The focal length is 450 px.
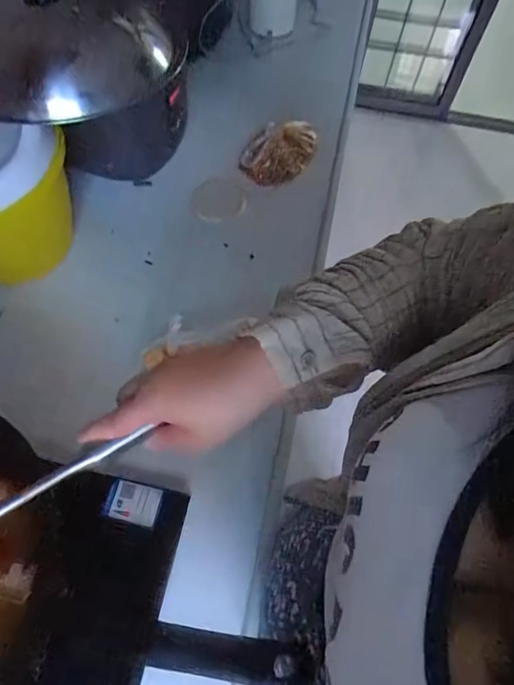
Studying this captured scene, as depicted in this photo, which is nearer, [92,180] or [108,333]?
[92,180]

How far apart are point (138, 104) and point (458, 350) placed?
0.619m

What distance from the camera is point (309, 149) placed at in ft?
2.686

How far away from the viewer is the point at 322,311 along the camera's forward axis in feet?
1.070

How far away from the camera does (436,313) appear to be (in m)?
0.326

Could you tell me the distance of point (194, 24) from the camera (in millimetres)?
941

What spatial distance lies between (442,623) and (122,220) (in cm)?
73.8

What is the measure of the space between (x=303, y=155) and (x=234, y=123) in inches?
24.28

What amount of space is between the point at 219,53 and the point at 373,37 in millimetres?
1389

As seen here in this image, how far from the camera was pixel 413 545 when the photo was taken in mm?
211

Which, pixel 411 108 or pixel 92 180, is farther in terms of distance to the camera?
pixel 411 108

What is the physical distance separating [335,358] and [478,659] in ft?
0.602

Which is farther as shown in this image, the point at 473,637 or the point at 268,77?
the point at 268,77

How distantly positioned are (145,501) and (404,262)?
378 millimetres

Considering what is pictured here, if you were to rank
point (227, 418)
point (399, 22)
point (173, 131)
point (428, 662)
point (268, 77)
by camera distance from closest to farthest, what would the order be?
point (428, 662) → point (227, 418) → point (173, 131) → point (268, 77) → point (399, 22)

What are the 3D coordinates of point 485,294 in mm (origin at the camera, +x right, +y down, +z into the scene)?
(148, -31, 305)

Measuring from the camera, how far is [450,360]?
256 mm

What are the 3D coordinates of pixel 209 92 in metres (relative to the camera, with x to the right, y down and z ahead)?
(-0.122, -0.624, 1.166)

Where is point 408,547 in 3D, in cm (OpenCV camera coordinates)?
(7.0, 9.6, 21.2)

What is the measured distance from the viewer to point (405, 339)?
13.26 inches

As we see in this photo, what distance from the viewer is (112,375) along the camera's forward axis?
872mm

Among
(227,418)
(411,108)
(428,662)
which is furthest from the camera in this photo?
(411,108)

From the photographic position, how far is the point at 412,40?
2239mm
